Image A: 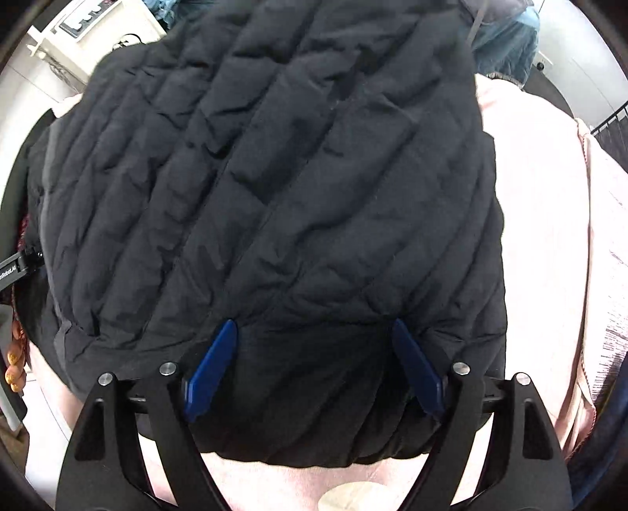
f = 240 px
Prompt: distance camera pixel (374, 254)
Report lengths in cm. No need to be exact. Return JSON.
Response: {"value_cm": 9}

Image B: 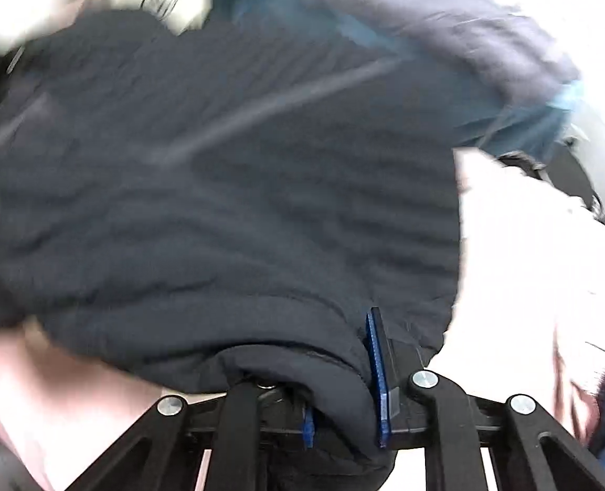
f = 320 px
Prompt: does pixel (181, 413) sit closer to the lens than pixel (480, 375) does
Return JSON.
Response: {"value": true}

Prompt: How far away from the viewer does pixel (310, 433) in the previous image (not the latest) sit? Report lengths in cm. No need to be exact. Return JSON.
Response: {"value_cm": 10}

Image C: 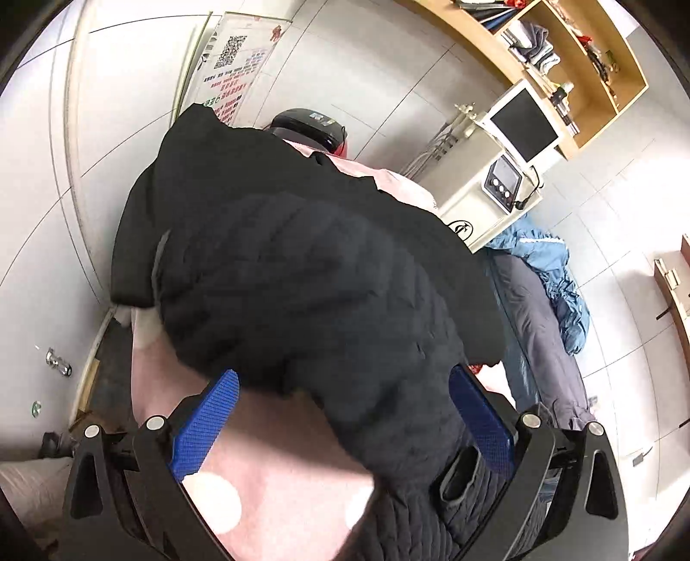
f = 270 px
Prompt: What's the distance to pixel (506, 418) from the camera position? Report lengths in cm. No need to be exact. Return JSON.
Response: {"value_cm": 7}

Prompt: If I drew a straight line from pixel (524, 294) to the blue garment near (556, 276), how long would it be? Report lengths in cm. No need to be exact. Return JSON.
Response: {"value_cm": 59}

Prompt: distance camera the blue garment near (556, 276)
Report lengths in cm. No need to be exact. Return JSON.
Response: {"value_cm": 135}

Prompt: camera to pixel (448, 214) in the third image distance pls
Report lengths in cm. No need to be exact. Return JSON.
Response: {"value_cm": 102}

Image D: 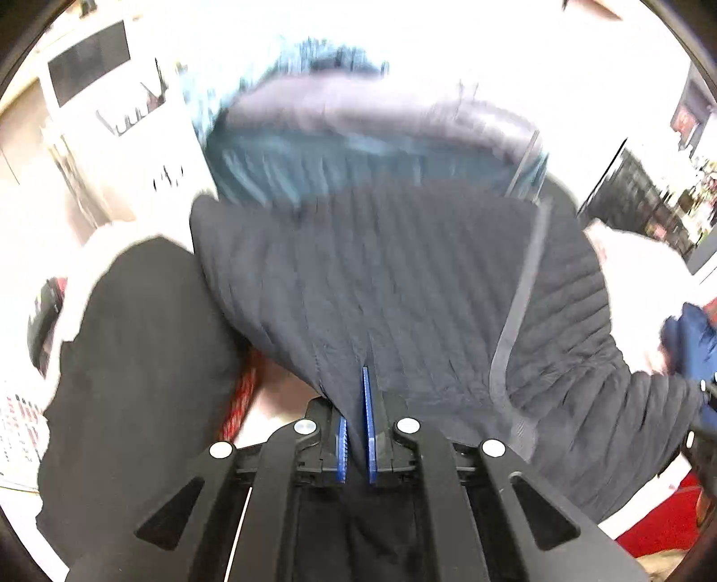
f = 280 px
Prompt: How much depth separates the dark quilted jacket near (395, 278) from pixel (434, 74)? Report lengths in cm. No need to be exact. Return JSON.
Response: {"value_cm": 62}

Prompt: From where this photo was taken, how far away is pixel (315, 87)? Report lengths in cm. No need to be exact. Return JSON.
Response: {"value_cm": 81}

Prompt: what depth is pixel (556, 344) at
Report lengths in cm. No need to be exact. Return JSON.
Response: {"value_cm": 18}

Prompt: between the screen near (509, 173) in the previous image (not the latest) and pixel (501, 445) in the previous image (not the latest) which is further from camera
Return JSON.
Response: {"value": "screen near (509, 173) in the previous image (not the latest)"}

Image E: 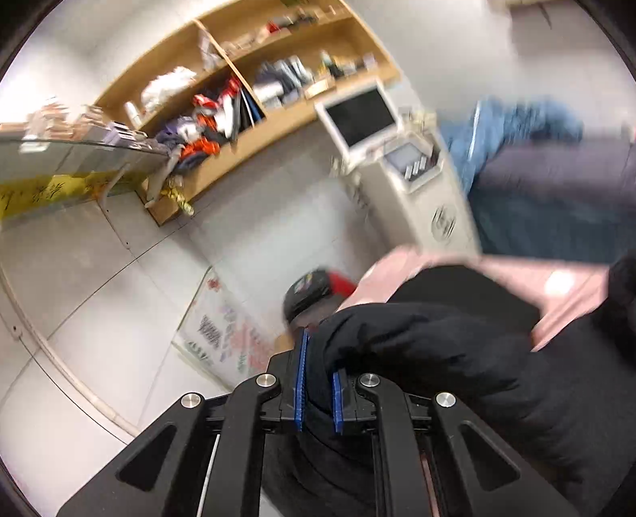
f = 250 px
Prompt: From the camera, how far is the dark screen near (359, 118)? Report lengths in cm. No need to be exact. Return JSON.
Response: {"value_cm": 95}

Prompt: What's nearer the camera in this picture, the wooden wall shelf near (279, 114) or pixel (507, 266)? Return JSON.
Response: {"value": "pixel (507, 266)"}

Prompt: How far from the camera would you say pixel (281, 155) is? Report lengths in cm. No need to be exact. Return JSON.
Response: {"value_cm": 130}

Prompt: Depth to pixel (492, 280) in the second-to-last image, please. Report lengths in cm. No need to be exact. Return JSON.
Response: {"value_cm": 21}

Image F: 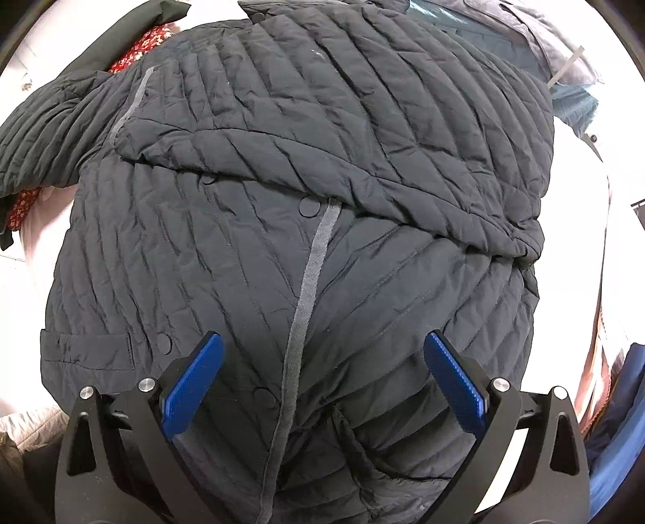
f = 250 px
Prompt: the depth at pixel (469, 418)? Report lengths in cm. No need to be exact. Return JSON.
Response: {"value_cm": 6}

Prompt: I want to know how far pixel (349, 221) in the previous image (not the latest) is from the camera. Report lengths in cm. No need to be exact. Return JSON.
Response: {"value_cm": 153}

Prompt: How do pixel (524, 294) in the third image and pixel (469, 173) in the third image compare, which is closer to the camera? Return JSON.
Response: {"value": "pixel (469, 173) in the third image"}

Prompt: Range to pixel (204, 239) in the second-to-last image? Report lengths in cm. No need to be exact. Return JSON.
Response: {"value_cm": 132}

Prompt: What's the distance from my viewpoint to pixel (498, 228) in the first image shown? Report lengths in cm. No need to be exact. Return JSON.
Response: {"value_cm": 9}

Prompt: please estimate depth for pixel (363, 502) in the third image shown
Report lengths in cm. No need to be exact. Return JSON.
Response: {"value_cm": 27}

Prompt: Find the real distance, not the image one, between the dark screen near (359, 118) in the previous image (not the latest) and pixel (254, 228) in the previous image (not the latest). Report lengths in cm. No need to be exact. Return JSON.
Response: {"value_cm": 83}

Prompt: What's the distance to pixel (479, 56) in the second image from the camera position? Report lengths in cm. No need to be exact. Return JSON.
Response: {"value_cm": 61}

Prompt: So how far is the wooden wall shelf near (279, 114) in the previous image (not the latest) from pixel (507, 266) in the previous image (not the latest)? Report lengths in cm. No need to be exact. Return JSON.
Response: {"value_cm": 107}

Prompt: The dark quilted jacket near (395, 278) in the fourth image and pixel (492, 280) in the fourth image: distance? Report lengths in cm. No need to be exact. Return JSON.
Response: {"value_cm": 8}

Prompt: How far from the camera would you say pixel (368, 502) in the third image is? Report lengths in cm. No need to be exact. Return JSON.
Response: {"value_cm": 27}

